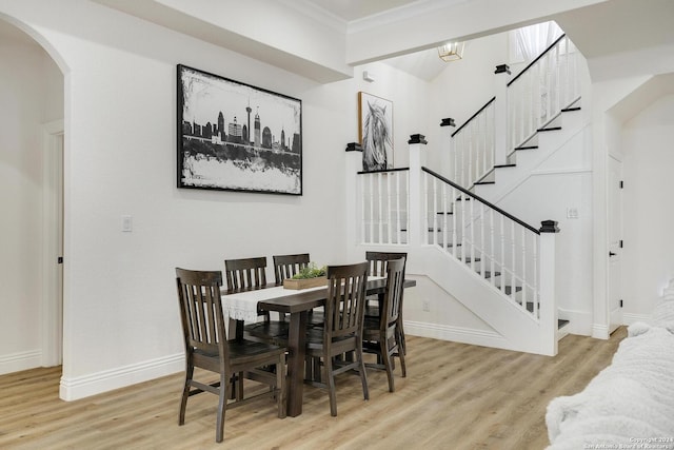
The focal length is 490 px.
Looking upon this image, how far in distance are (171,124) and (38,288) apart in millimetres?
1891

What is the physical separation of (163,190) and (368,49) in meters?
2.64

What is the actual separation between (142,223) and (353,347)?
1942 millimetres

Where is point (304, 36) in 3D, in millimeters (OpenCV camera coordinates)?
(-320, -1876, 4914)

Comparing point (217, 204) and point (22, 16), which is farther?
point (217, 204)

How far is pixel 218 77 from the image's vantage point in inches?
175

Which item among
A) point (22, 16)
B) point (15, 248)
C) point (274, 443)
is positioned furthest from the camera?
point (15, 248)

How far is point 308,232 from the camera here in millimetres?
5547

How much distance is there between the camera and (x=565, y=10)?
156 inches

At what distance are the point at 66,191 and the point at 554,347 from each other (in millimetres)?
4320

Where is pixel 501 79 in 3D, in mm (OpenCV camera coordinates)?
(2135, -1883, 6398)

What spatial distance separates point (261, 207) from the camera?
16.3 feet

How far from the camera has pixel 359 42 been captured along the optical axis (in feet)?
17.5

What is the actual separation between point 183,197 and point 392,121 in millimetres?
3736

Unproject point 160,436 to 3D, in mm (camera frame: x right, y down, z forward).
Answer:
(-1018, 1221, 2850)

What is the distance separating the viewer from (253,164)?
4.79 metres

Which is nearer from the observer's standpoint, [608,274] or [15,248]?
[15,248]

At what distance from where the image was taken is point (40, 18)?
3354 millimetres

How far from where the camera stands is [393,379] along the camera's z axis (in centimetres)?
364

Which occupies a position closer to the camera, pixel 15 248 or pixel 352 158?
pixel 15 248

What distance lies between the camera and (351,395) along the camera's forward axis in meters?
3.54

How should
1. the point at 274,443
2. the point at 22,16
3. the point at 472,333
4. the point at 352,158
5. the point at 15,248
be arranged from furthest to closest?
the point at 352,158 → the point at 472,333 → the point at 15,248 → the point at 22,16 → the point at 274,443

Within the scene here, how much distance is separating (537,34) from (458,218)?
329 centimetres
